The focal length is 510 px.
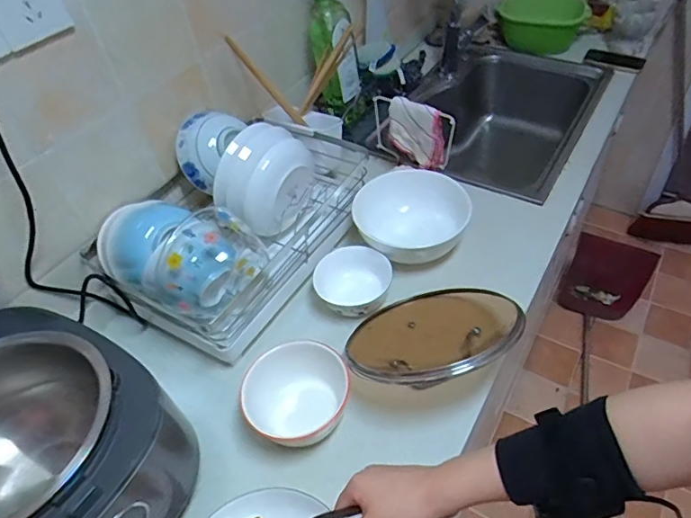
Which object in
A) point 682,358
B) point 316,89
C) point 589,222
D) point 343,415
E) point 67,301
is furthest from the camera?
point 589,222

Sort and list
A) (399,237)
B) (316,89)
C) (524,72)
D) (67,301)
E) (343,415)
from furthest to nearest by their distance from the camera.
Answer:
(524,72), (316,89), (399,237), (67,301), (343,415)

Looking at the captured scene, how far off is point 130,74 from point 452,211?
530 millimetres

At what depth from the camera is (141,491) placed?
0.599m

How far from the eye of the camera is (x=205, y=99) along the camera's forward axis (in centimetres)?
89.1

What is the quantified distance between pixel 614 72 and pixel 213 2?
2.975 feet

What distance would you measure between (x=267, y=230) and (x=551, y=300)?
1066mm

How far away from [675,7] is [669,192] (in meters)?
0.664

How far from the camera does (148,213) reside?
0.778 metres

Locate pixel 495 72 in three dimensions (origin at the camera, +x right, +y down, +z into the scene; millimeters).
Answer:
(393, -489, 1310)

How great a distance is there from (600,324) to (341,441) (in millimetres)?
1175

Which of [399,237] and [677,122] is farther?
[677,122]

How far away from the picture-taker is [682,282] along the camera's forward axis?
1.593 meters

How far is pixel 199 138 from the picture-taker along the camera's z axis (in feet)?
2.789

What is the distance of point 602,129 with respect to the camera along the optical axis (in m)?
1.317

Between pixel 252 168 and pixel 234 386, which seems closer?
pixel 234 386

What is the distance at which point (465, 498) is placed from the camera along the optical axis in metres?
0.400

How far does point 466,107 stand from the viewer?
4.529ft

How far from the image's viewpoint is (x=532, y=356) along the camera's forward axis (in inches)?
59.03

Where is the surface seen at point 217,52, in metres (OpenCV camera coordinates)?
(-0.212, -0.345, 0.873)

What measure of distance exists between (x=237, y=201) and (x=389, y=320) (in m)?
0.305

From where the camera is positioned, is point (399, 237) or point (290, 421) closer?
point (290, 421)

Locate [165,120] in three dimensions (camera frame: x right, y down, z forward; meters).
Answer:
(-0.284, -0.219, 0.837)
